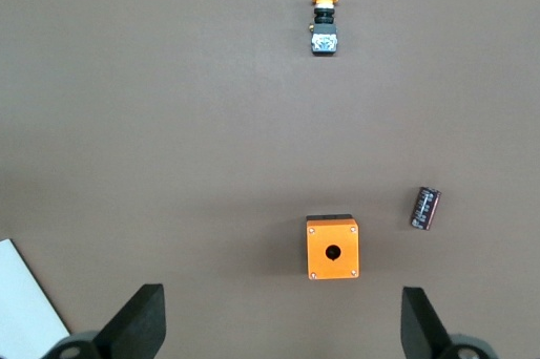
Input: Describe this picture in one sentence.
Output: An orange box with a round hole, a small dark cylinder and a partly visible switch-like part lie on a grey-brown surface, with a white object at the left edge and two black gripper fingers at the bottom.
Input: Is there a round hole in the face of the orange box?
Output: Yes, there is one.
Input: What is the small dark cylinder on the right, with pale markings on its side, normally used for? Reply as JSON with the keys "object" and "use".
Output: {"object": "small dark cylinder with pale markings, which looks like an electrolytic capacitor", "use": "storing and smoothing electrical charge in a circuit"}
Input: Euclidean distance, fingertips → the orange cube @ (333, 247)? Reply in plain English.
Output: roughly 430 mm
